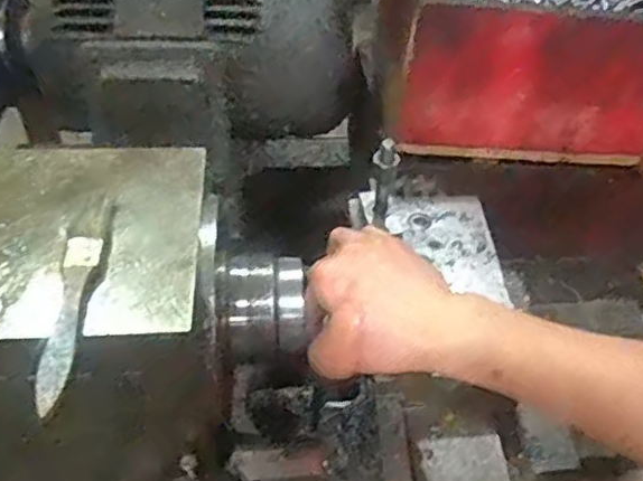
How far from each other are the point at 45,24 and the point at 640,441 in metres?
0.636

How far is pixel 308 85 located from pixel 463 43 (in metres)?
0.181

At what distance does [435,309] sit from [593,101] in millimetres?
351

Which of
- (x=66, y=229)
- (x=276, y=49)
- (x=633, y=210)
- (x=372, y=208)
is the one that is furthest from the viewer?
(x=633, y=210)

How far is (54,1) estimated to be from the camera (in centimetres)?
70.0

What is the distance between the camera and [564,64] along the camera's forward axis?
612 millimetres

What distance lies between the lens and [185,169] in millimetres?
464

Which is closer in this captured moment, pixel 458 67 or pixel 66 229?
pixel 66 229

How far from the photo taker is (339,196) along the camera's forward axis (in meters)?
1.004

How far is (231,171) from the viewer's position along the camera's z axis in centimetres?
75.4

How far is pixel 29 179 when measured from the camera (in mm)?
456

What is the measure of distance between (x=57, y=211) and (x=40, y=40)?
0.344 metres

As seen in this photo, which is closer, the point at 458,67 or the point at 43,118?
the point at 458,67

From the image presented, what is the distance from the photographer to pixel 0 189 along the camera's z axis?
452mm

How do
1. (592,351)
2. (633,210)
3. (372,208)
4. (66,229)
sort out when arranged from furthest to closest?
(633,210) > (372,208) > (66,229) > (592,351)

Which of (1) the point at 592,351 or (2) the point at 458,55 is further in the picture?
(2) the point at 458,55

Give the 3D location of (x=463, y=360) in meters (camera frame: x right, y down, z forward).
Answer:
(0.079, 0.067, 0.385)

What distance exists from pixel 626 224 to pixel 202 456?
62.7cm

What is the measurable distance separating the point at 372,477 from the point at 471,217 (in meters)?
0.226

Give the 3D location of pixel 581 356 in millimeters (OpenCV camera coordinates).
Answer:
(137, 61, 363)

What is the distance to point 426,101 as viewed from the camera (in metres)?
0.639

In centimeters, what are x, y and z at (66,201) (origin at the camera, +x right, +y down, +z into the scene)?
(-15.4, -2.3, 43.7)

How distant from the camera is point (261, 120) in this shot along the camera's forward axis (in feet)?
2.423
